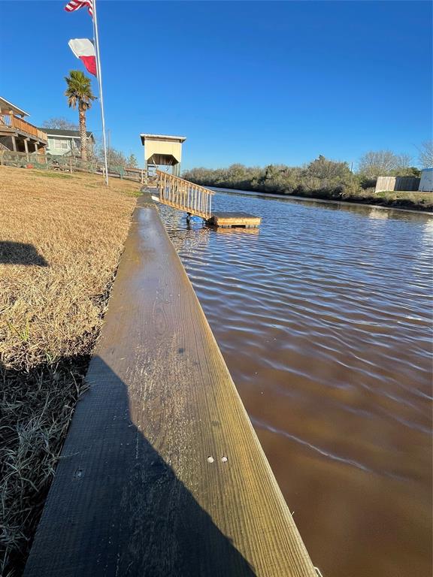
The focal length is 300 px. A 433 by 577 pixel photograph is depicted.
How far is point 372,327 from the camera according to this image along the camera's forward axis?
389 centimetres

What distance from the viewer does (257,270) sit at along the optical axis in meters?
6.26

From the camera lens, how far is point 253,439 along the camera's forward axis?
138 centimetres

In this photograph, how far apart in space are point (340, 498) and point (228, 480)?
3.20 ft

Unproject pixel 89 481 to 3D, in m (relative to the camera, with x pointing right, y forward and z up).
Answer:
(-0.46, 1.10, -0.70)

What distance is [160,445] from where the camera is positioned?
127 centimetres

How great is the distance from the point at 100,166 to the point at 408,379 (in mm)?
35259

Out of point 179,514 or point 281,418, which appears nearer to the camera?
point 179,514

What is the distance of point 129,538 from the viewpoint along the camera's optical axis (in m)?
0.91

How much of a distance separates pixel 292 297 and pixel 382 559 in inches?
138

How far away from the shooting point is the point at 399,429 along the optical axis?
2254 mm

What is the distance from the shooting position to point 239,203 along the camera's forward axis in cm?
2589

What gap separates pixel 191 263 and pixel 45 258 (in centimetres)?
307

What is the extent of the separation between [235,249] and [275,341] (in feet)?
16.9

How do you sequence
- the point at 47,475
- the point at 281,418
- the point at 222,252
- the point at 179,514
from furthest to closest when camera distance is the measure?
1. the point at 222,252
2. the point at 281,418
3. the point at 47,475
4. the point at 179,514

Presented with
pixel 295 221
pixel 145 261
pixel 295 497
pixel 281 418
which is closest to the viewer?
pixel 295 497

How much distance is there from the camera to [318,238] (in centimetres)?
1099

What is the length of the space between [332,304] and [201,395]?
11.5 ft

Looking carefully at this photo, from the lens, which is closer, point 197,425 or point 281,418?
point 197,425

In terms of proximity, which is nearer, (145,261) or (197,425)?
(197,425)

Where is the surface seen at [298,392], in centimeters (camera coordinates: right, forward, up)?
(68, 255, -87)

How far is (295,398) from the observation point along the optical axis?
2.48 metres

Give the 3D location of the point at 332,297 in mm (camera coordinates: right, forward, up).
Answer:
(1869, 4895, -139)
